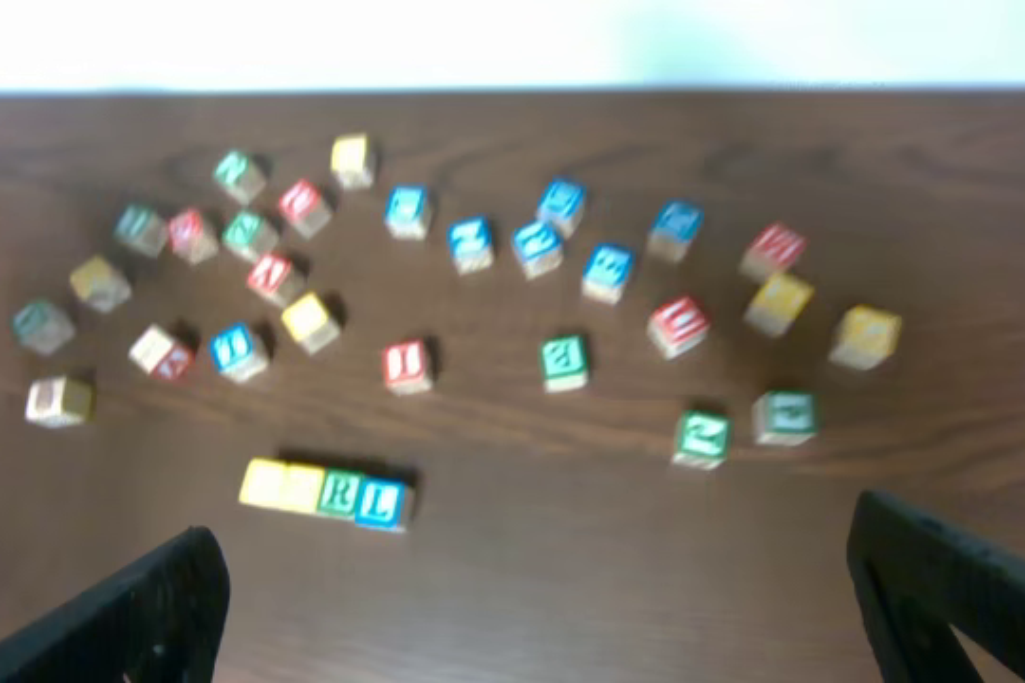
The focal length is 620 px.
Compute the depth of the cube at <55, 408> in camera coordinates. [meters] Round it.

0.49 meters.

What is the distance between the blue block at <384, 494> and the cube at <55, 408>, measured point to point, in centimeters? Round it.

29 centimeters.

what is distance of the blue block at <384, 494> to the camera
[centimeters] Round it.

43 centimeters.

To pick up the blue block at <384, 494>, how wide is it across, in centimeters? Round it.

3 centimeters.

